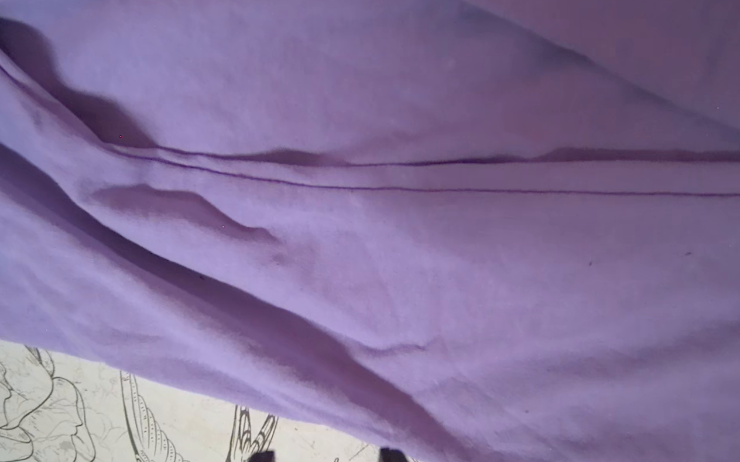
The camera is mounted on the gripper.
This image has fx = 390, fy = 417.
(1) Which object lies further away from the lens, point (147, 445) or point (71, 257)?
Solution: point (147, 445)
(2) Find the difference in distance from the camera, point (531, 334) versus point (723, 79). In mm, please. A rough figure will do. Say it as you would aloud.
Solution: twenty-eight millimetres
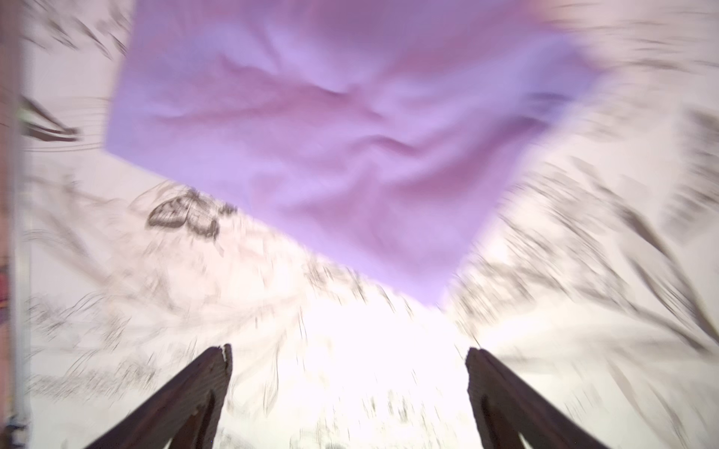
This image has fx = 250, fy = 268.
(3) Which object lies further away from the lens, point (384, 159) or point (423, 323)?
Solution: point (423, 323)
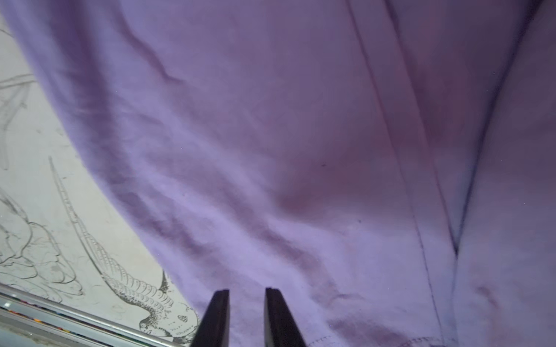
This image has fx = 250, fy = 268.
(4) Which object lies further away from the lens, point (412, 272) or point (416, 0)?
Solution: point (412, 272)
